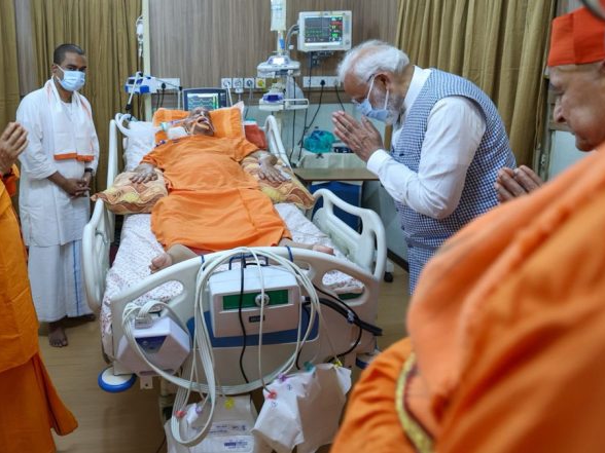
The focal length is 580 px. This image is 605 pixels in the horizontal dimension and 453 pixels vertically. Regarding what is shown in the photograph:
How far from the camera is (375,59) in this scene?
206cm

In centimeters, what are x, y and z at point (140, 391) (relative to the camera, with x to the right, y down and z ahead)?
(-83, 85, 295)

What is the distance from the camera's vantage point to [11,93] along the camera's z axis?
4782mm

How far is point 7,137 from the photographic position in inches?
82.3

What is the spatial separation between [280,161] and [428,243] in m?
1.88

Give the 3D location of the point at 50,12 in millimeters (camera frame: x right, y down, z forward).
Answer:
(-2070, -1761, 4758)

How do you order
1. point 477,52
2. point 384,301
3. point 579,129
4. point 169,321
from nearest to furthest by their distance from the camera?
point 579,129 < point 169,321 < point 477,52 < point 384,301

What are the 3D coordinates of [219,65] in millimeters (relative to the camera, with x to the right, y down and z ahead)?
(-666, -1298, 4646)

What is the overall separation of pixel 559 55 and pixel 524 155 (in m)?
1.83

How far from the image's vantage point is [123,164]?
15.7 feet

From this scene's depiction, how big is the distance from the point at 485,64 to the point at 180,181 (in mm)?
1809

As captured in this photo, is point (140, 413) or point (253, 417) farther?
point (140, 413)

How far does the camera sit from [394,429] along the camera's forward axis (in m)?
0.53

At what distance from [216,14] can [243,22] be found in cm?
22

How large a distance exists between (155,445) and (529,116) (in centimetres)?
235

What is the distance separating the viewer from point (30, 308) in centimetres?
213

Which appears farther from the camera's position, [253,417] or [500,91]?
[500,91]

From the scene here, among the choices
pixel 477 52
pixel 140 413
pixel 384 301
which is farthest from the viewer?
pixel 384 301

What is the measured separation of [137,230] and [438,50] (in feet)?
7.47

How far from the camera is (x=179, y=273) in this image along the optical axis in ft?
6.06

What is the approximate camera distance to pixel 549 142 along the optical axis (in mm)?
2906

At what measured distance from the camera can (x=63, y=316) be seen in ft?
11.6

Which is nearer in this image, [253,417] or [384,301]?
[253,417]
